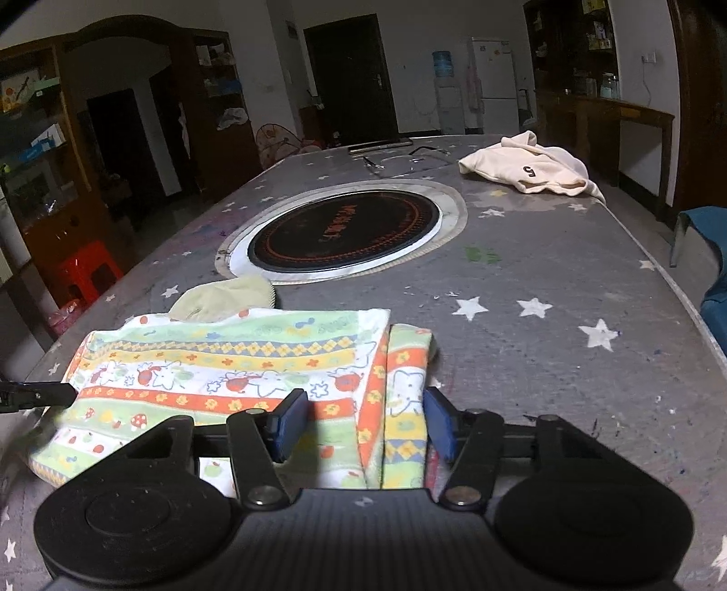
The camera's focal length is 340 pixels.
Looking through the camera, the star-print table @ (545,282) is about 23.3 cm away.
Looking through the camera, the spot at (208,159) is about 322.5 cm away.
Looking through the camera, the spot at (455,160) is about 56.2 cm away.
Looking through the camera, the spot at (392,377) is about 16.3 cm away.
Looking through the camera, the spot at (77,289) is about 141.0 cm away.
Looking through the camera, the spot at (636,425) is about 12.5 cm away.
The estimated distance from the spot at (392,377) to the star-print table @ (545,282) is 15.5 cm.
